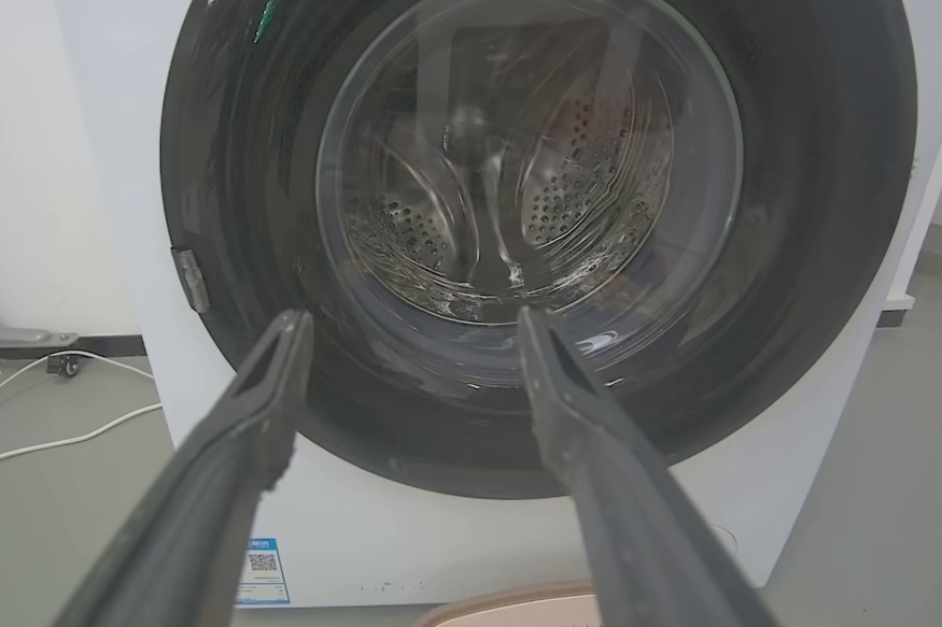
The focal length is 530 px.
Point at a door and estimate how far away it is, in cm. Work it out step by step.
Position in the image: (817, 188)
Edges: (164, 209), (900, 209)
Apparent size = 900 - 164 = 736 px
Real size ≈ 49.7 cm
Distance from the camera = focal length × real size / apparent size = 530 × 49.7 / 736 = 35.8 cm
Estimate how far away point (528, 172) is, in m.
0.429
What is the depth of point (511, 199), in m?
0.440
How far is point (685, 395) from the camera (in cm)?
41.5
